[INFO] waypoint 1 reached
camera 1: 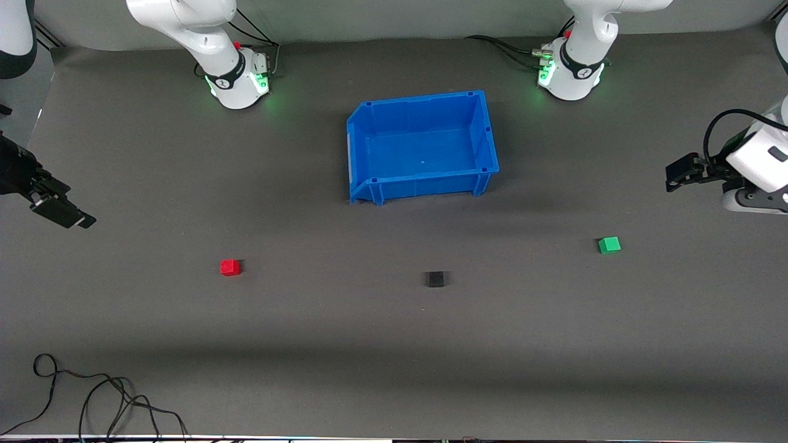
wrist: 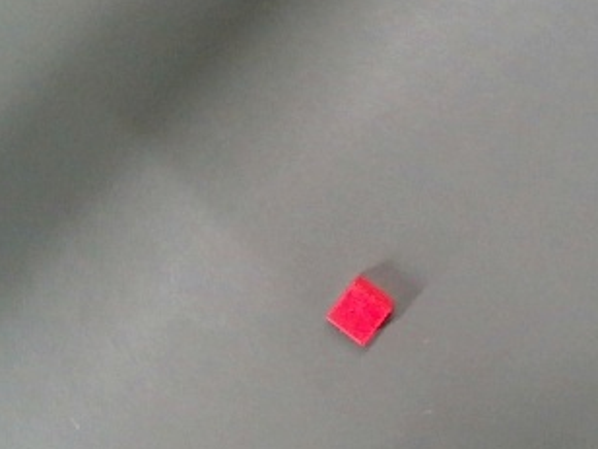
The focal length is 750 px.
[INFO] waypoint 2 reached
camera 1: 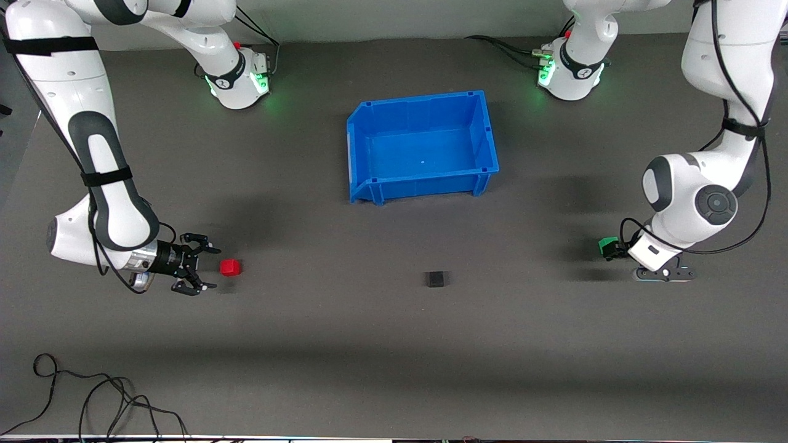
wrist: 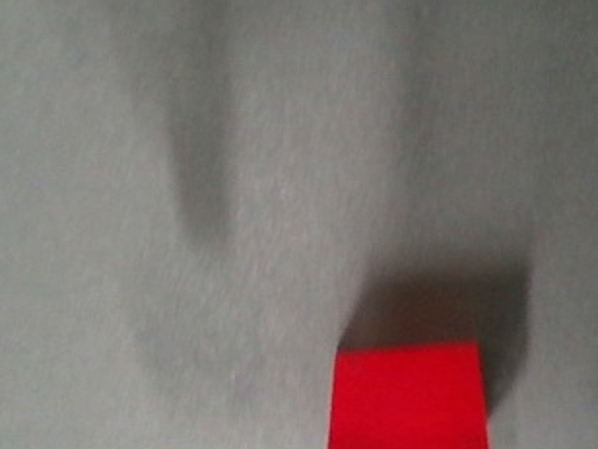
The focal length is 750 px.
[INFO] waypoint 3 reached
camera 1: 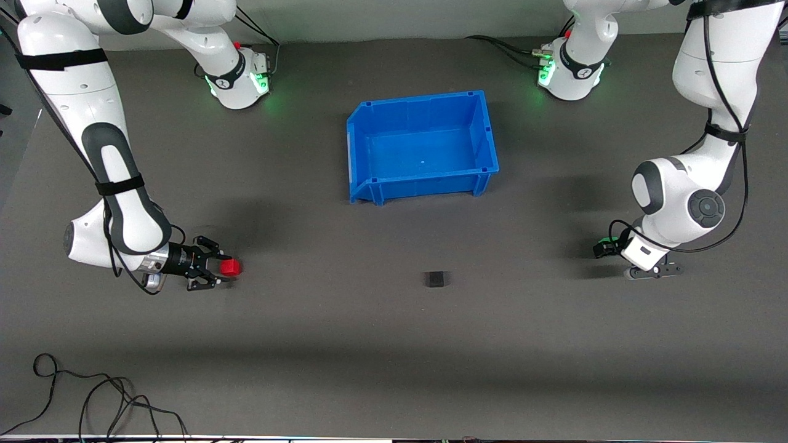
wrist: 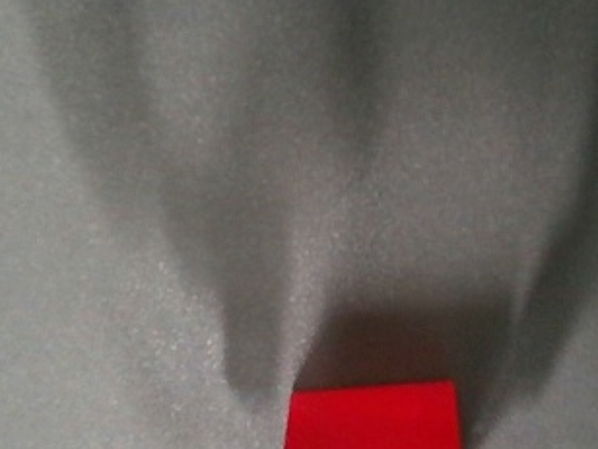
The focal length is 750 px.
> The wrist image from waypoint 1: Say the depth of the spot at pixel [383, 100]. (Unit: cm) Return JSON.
{"estimate_cm": 57.6}
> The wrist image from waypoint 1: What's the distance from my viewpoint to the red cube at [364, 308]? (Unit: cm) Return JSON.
{"estimate_cm": 58.5}
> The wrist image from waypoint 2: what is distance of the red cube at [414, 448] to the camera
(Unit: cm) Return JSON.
{"estimate_cm": 16.0}
